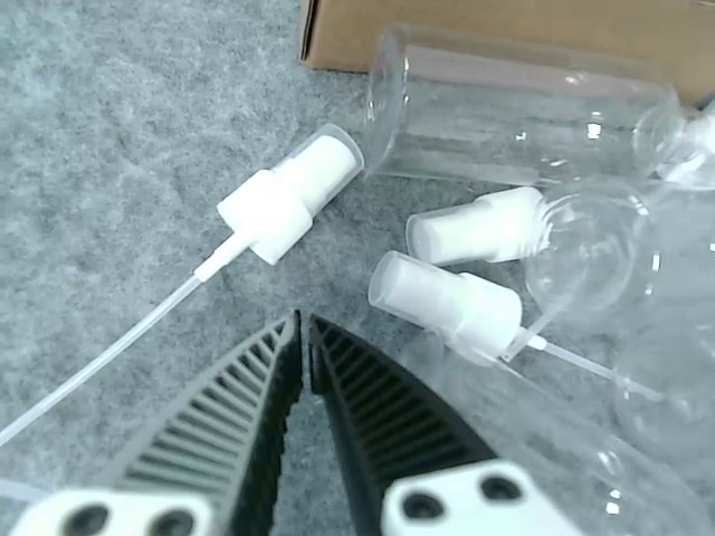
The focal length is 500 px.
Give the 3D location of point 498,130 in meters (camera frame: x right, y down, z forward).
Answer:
(0.046, -0.045, 0.162)

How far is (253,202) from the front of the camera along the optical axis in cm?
14.7

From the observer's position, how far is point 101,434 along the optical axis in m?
0.141

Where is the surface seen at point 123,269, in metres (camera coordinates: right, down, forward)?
(-0.070, 0.000, 0.153)

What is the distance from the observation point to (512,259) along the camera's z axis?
0.171 metres

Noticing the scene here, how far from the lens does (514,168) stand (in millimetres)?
170

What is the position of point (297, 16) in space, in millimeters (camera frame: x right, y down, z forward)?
(-22, -95, 189)

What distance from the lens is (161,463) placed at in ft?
0.277

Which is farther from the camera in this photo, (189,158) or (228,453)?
(189,158)

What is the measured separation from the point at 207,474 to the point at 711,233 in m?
0.190

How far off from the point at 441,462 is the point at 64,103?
0.159 m

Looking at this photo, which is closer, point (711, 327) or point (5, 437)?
point (5, 437)

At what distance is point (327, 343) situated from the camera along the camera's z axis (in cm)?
12.4

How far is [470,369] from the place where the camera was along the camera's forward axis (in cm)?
15.8

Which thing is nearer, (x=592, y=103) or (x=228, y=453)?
(x=228, y=453)

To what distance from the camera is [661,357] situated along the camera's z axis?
0.580 feet

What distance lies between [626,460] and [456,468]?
0.375ft

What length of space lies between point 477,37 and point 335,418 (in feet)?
0.400

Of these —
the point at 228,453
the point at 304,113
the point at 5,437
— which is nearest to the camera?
the point at 228,453

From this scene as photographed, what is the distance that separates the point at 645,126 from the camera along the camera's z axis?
0.557 feet

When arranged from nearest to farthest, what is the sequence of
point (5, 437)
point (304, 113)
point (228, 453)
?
point (228, 453) < point (5, 437) < point (304, 113)

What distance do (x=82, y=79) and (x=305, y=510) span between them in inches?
6.06

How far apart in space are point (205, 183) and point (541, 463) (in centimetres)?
13.7
